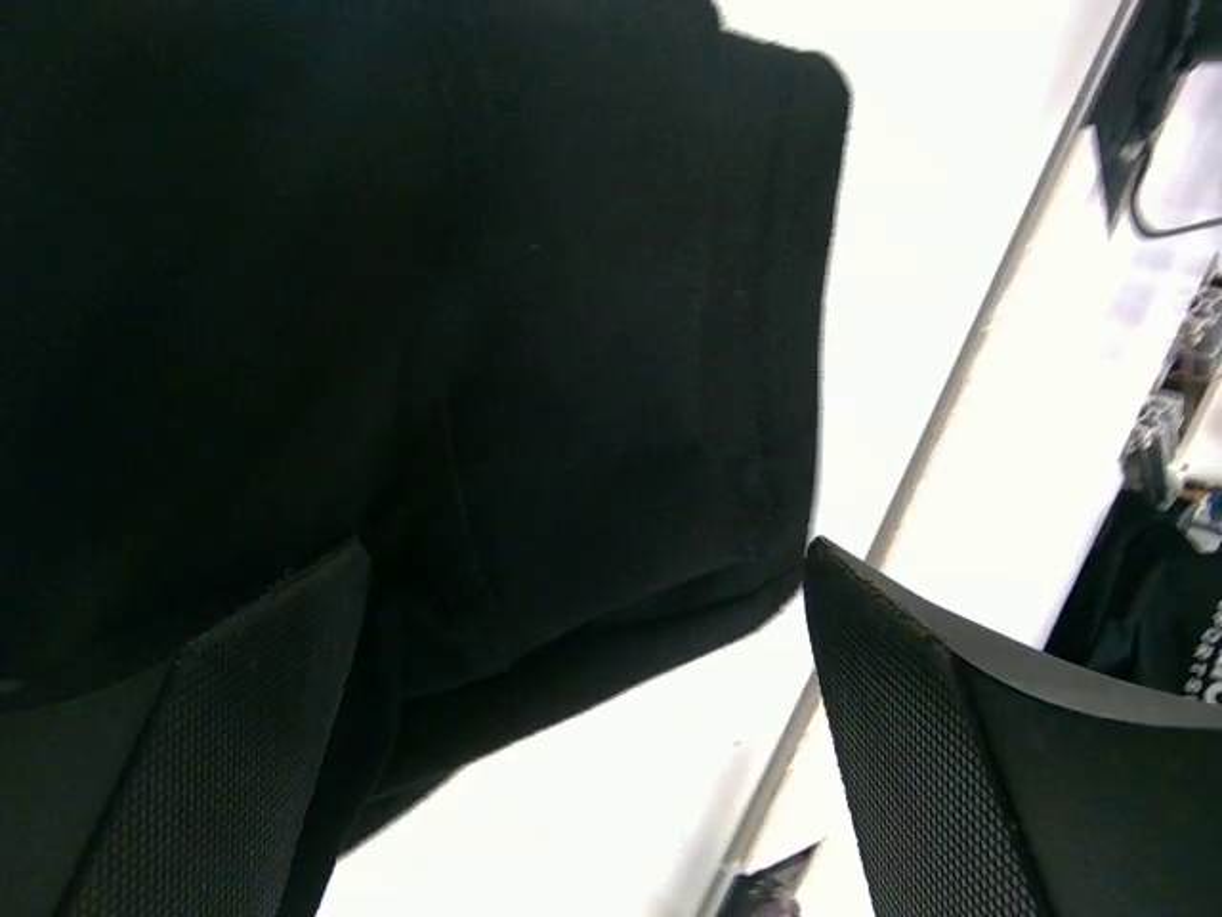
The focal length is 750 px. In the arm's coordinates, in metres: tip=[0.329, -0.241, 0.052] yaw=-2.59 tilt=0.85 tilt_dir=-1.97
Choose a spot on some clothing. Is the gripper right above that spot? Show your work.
Clothing: pixel (443, 285)
Spot straight below the gripper: (547, 529)
Gap right in the image ≈ -0.011 m
Gap up in the image ≈ 0.050 m
Image right, in the arm's axes = (cos(yaw), sin(yaw)) = (cos(-2.59), sin(-2.59)) = (-0.852, -0.524)
Image up, in the arm's axes = (-sin(yaw), cos(yaw)) = (0.524, -0.852)
Move = gap right · image right + gap up · image up = -0.011 · (-0.852, -0.524) + 0.050 · (0.524, -0.852) = (0.036, -0.037) m
New position = tip + move = (0.329, -0.241) + (0.036, -0.037) = (0.365, -0.278) m
Distance to move = √(0.036² + (-0.037)²) = 0.052 m
Lined up (within 0.02 m)? 0.052 ≥ 0.02, so no
